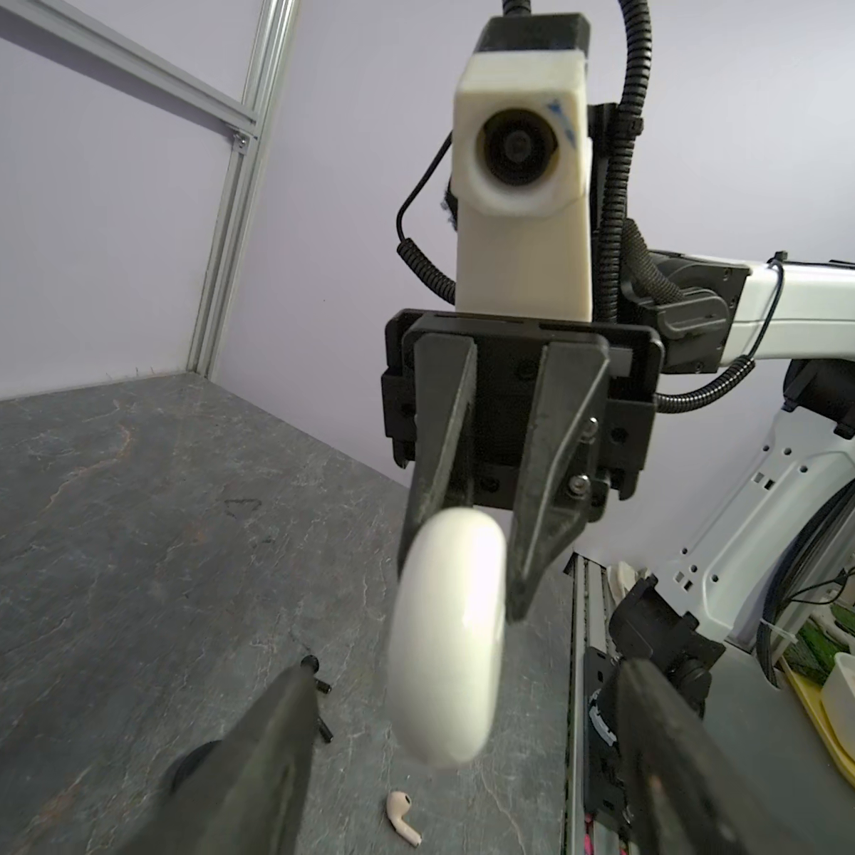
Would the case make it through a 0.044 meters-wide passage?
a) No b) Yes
b)
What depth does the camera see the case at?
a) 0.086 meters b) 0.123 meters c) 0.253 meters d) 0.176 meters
a)
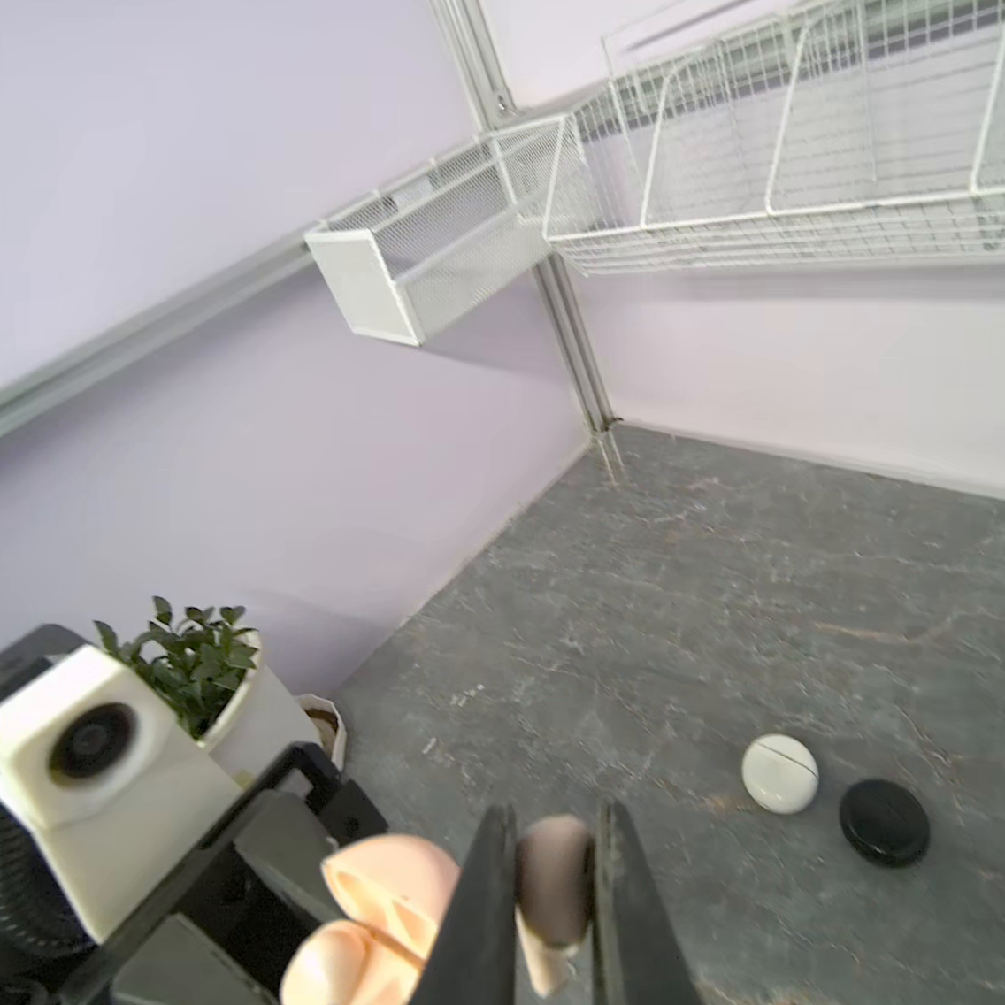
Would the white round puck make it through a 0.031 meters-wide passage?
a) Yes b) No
b)
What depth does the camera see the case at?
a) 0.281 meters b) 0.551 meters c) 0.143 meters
c)
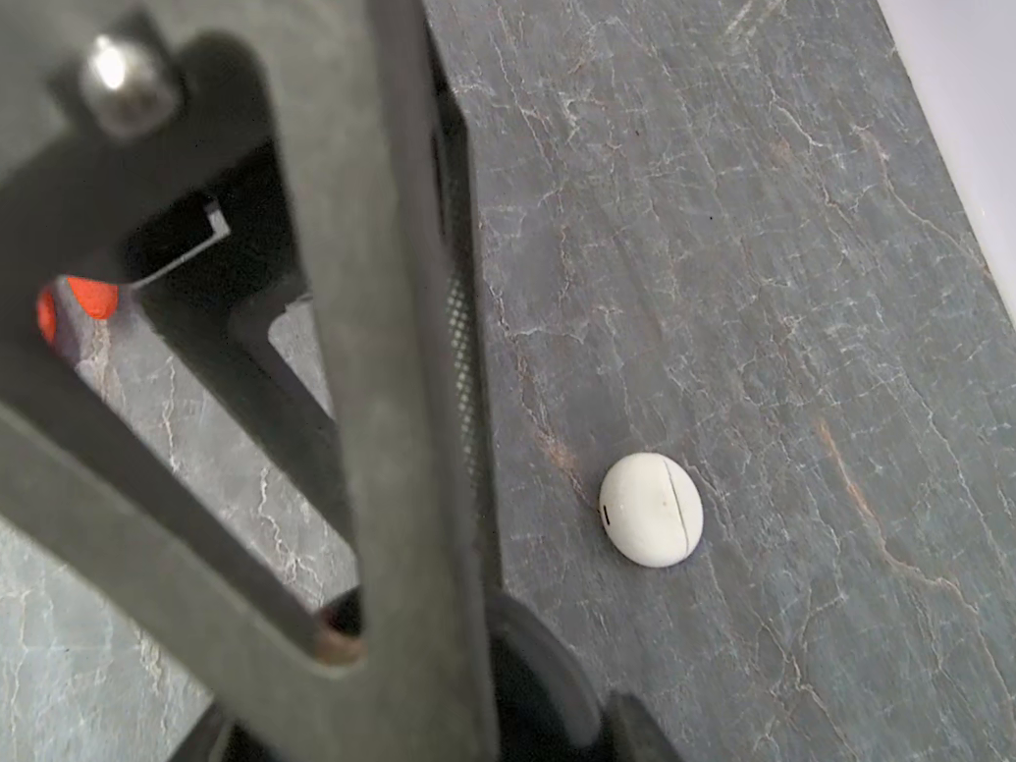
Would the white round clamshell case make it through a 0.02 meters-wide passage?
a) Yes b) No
b)
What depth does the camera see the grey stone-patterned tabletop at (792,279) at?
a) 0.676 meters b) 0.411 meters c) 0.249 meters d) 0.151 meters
b)
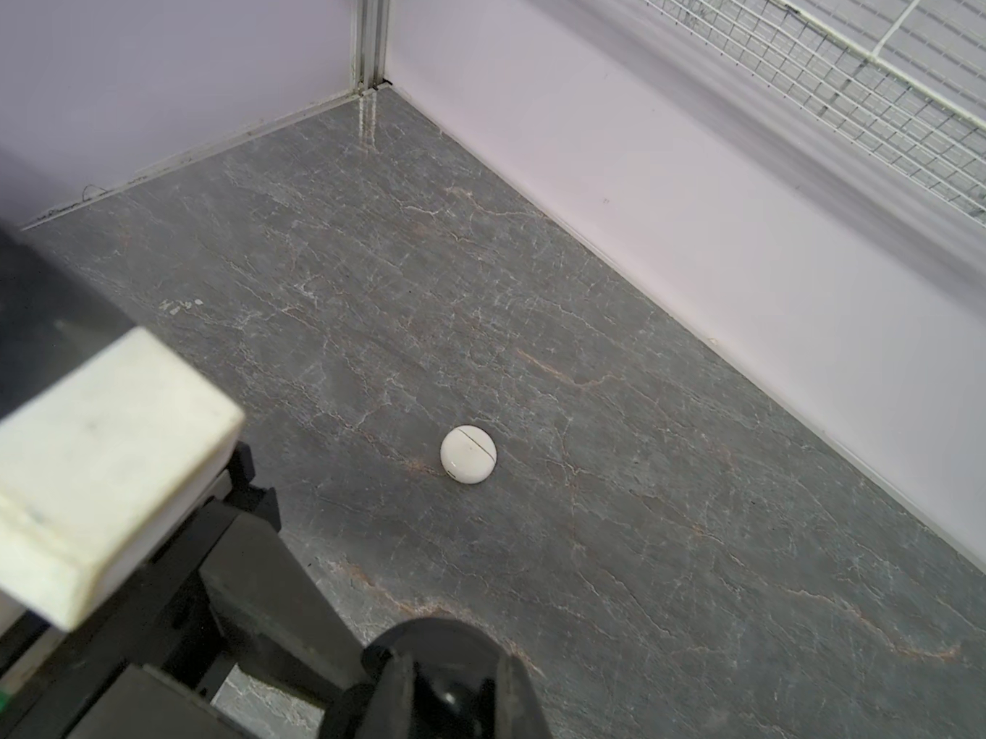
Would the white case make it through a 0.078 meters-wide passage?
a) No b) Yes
b)
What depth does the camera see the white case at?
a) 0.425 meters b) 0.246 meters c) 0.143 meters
a)
